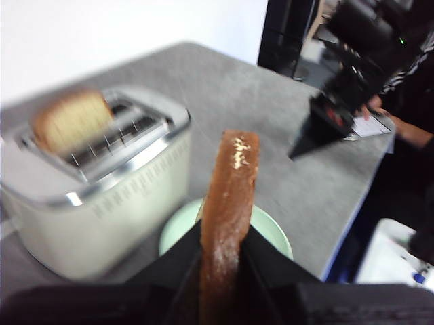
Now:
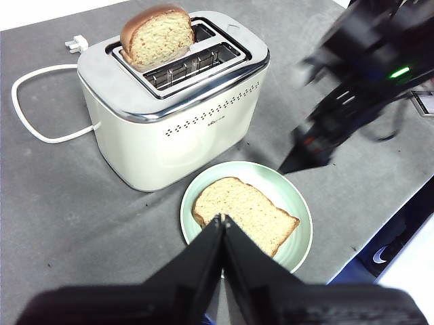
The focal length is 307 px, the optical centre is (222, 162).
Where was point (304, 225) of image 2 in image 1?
hidden
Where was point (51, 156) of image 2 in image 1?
out of view
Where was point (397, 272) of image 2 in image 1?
hidden
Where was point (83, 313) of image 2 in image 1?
on the gripper
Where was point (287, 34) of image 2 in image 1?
[207, 94]
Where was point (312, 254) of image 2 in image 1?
hidden
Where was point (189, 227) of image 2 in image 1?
hidden
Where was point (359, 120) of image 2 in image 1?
moved
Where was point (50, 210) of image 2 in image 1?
out of view
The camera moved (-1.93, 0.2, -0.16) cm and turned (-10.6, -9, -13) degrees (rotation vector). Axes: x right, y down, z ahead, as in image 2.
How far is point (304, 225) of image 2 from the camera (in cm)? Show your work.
Match in image 1: hidden, so can't triangulate
Depth ≈ 48.2 cm
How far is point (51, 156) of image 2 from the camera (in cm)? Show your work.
Match in image 1: out of view, so can't triangulate
Depth ≈ 50.4 cm
